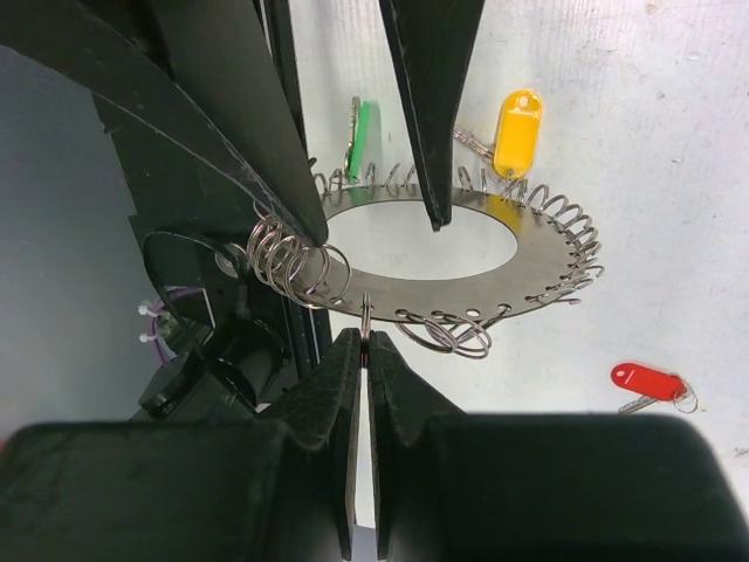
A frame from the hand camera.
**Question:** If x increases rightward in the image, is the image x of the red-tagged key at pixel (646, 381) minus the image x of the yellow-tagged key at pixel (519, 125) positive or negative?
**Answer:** Positive.

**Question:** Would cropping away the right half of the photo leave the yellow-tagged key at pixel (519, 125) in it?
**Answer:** No.

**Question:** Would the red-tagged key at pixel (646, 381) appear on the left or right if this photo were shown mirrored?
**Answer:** Left.

